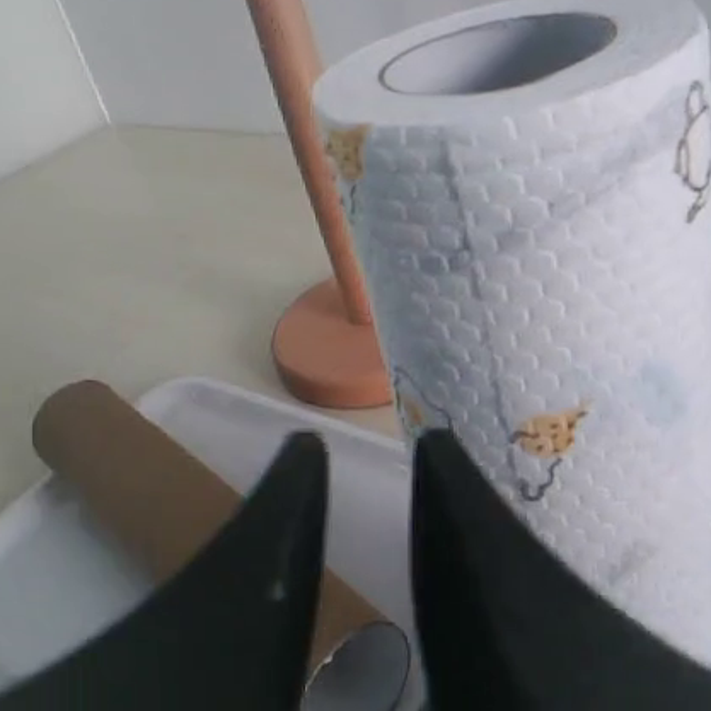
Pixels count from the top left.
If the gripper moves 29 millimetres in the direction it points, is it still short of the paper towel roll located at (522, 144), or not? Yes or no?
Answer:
yes
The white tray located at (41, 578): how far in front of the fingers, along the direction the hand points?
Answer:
23.4 centimetres from the fingertips.
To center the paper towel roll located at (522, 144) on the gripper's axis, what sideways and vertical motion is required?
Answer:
It's 2.7 centimetres to the right and 4.0 centimetres up.
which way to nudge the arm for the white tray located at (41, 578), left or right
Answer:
The answer is left.
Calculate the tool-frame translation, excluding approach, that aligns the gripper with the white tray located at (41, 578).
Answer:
The sideways and vertical offset from the gripper's axis to the white tray located at (41, 578) is 16.0 centimetres to the left and 21.5 centimetres down.
